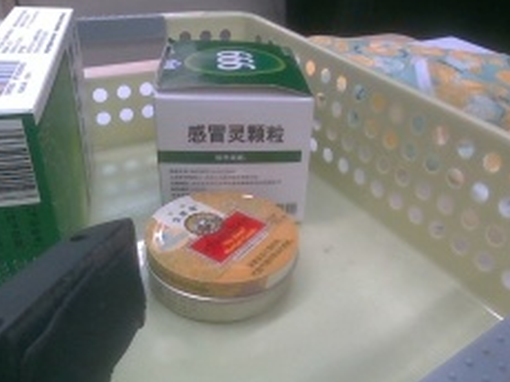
Could you tell me the width of the green-and-white box at (231, 105)?
a. 109mm
b. 158mm
c. 75mm
c
